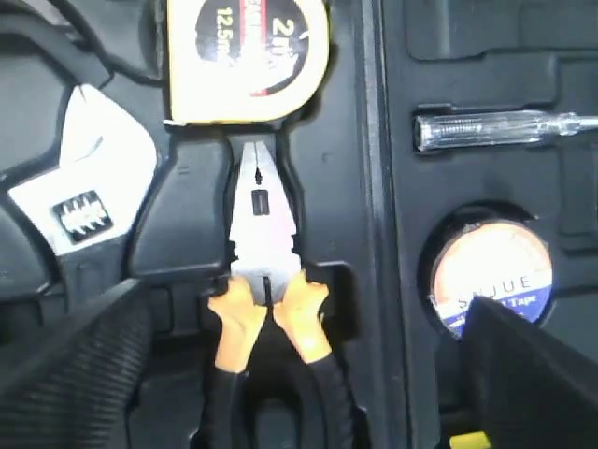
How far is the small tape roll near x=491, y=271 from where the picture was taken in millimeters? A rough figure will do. 187 millimeters
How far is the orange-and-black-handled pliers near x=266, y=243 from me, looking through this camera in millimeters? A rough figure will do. 181 millimeters
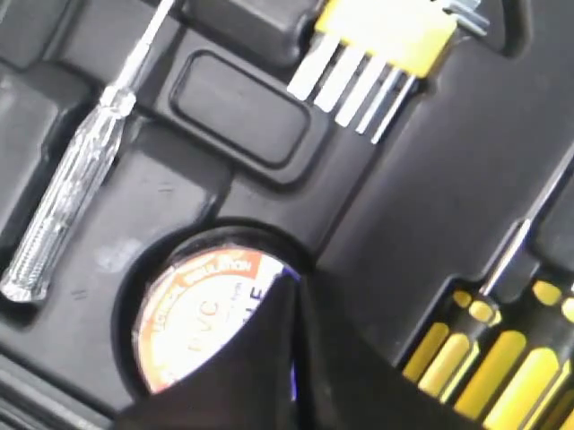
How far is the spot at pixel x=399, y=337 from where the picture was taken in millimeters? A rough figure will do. 127 millimeters
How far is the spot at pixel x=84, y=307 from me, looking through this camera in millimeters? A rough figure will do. 131 millimeters
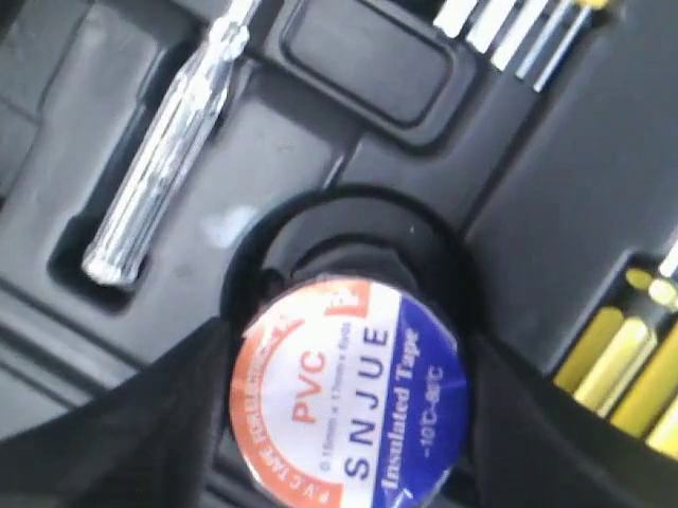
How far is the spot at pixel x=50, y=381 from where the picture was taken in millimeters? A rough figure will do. 129 millimeters
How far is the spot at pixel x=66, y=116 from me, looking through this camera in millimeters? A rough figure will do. 128 millimeters
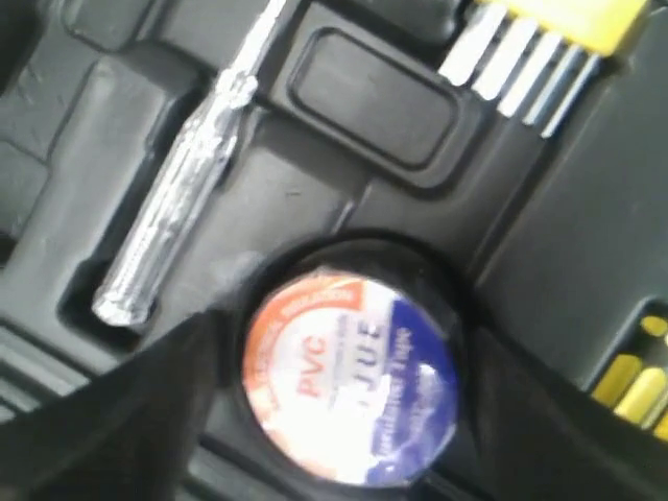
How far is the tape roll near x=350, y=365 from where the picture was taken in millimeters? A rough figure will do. 107 millimeters
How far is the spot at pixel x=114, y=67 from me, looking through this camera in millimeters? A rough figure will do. 125 millimeters
